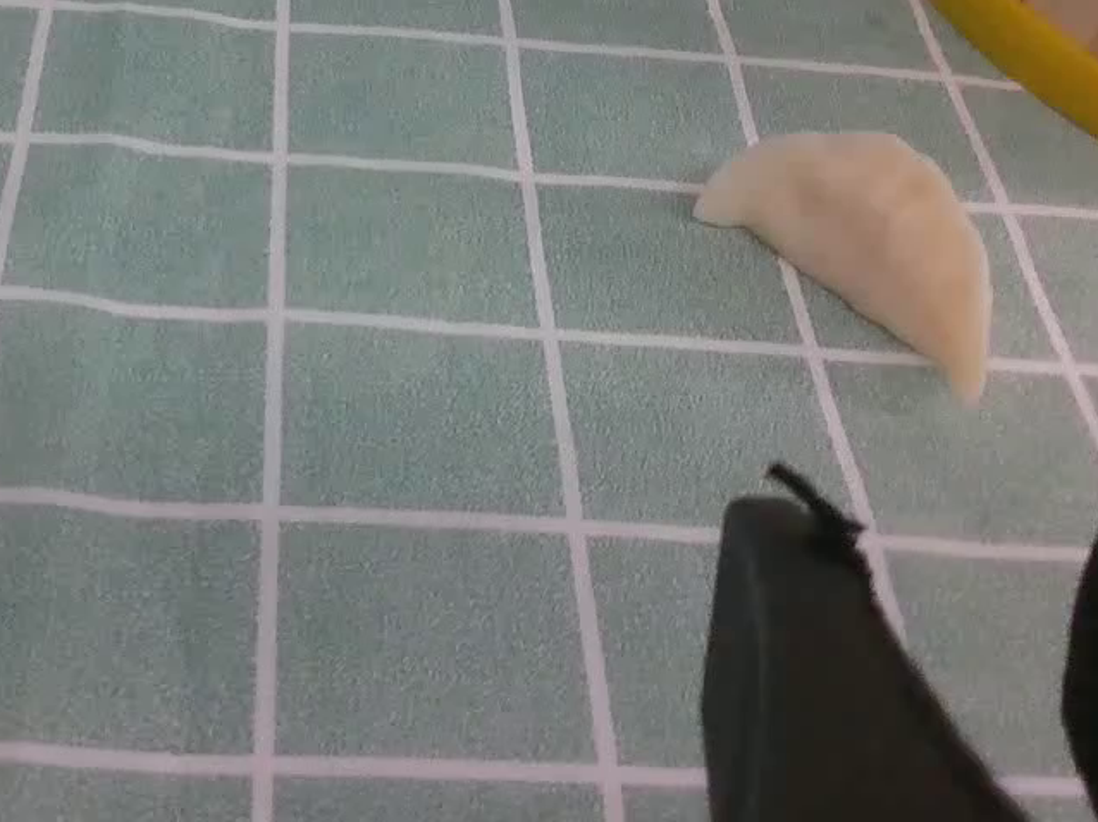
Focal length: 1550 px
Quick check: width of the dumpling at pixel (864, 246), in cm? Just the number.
2.9
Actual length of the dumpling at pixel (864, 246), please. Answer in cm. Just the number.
5.2
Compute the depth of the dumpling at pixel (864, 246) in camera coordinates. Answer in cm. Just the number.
27.5
